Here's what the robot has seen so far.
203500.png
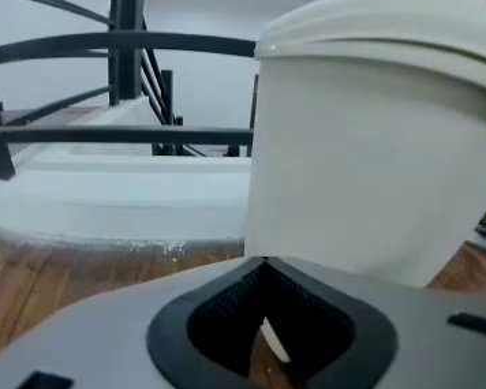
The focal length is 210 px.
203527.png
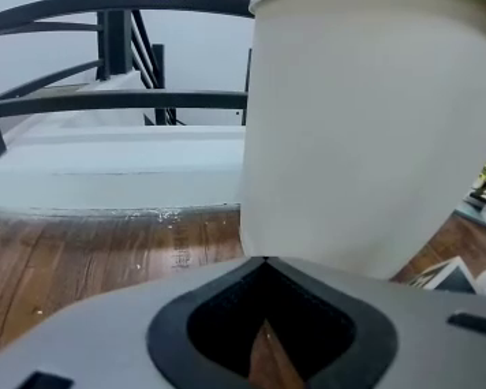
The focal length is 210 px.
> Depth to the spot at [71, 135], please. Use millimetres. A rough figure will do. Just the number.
449
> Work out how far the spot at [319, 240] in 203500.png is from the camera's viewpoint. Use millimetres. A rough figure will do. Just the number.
142
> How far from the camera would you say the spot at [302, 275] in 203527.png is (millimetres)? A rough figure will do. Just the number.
93
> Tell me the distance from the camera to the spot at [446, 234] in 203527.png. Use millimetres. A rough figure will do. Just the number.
347
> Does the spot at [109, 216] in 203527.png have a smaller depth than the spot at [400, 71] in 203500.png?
No.
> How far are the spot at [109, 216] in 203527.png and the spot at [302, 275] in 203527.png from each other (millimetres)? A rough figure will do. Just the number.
437
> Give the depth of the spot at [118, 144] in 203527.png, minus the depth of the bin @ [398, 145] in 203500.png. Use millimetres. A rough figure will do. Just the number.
347
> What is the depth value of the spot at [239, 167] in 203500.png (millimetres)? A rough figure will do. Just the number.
562
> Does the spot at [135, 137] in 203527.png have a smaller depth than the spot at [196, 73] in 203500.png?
Yes.
